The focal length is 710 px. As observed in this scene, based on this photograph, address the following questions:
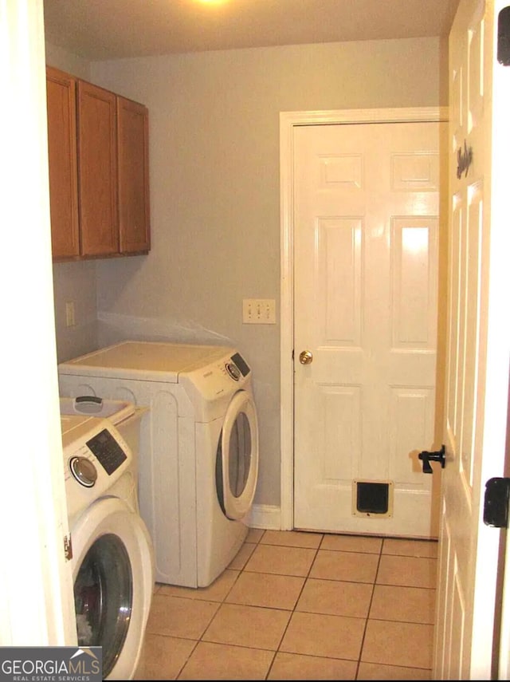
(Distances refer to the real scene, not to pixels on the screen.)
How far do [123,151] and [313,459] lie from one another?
5.64 feet

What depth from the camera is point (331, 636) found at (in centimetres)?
264

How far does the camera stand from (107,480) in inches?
81.8

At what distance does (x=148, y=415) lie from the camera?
2.92 m

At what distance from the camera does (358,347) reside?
3.41 m

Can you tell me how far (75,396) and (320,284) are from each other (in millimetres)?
1250

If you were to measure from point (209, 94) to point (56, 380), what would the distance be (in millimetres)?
2402

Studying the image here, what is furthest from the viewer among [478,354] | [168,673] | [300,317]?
[300,317]

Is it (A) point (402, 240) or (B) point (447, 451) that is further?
(A) point (402, 240)

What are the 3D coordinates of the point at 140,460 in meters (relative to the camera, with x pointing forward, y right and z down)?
(2.96, -0.47, 0.50)

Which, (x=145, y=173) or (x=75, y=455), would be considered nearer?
(x=75, y=455)

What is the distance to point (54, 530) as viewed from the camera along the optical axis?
1.34 meters

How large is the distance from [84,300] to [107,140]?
84 centimetres

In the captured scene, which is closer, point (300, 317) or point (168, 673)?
point (168, 673)

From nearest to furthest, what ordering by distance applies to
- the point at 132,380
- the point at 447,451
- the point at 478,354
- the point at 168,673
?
the point at 478,354
the point at 447,451
the point at 168,673
the point at 132,380

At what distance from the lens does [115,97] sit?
315cm

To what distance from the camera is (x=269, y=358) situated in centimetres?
349

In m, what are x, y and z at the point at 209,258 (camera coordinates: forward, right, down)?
(3.50, -0.22, -0.40)

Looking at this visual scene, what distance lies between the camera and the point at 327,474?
11.6 feet

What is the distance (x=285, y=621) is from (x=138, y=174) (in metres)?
2.10

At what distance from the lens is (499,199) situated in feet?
3.69

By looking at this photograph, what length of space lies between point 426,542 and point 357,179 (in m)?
1.76

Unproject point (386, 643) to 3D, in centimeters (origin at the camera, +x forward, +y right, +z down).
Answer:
(260, 48, 110)
